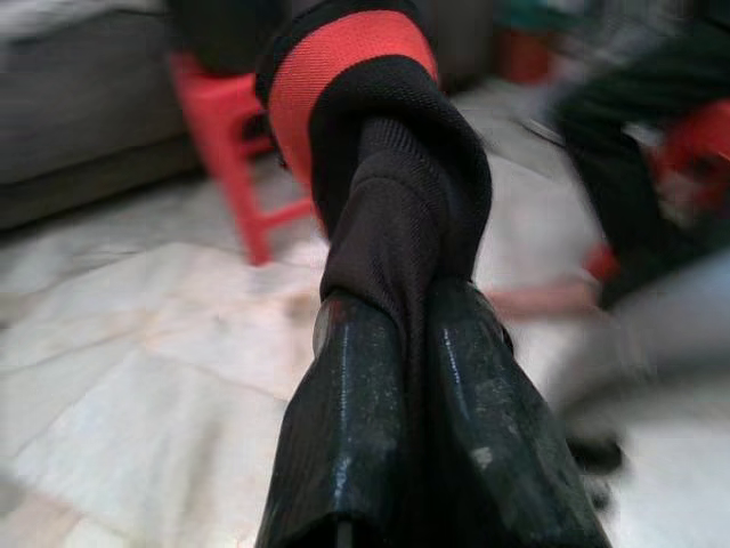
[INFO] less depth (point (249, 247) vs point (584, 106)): point (584, 106)
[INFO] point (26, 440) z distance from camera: 90.8 centimeters
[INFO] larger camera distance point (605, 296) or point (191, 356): point (191, 356)
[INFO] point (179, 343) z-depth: 100.9 centimeters
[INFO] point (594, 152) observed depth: 85.5 centimeters
